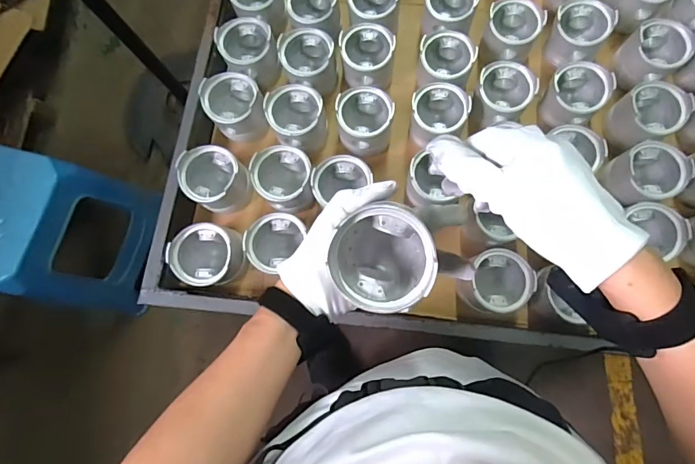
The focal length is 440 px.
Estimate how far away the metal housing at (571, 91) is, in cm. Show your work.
Edge pixels: (543, 95), (612, 95)
Physical size ≈ 10.8 cm
Size in pixels = 612 − 543 = 69 px
Distance from the camera = focal length × physical size ÷ size in pixels = 440 × 10.8 ÷ 69 = 68.9 cm
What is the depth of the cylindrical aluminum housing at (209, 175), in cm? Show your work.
Edge pixels: (177, 180), (249, 180)
Physical size ≈ 11.0 cm
Size in pixels = 249 − 177 = 72 px
Distance from the camera = focal length × physical size ÷ size in pixels = 440 × 11.0 ÷ 72 = 67.2 cm
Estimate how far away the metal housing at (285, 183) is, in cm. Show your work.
Edge pixels: (280, 145), (280, 211)
Physical size ≈ 10.1 cm
Size in pixels = 211 − 145 = 66 px
Distance from the camera = focal length × physical size ÷ size in pixels = 440 × 10.1 ÷ 66 = 67.3 cm
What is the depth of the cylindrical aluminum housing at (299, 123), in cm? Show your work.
Edge pixels: (298, 84), (298, 148)
Physical size ≈ 10.3 cm
Size in pixels = 148 − 84 = 64 px
Distance from the camera = focal length × physical size ÷ size in pixels = 440 × 10.3 ÷ 64 = 70.8 cm
